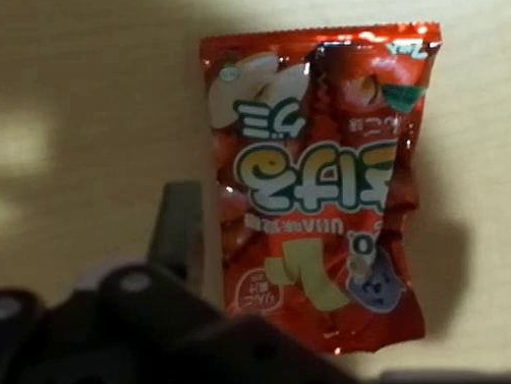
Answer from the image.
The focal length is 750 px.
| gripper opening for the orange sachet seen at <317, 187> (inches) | 3.5 |
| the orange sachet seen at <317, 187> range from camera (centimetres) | 33.1 |
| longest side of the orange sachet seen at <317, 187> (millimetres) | 151 |
